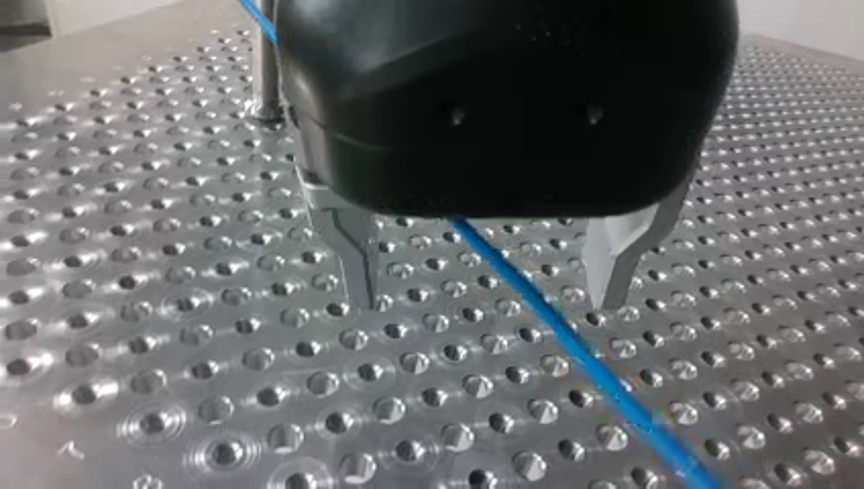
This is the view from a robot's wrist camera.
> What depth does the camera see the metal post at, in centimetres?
29.0 centimetres.
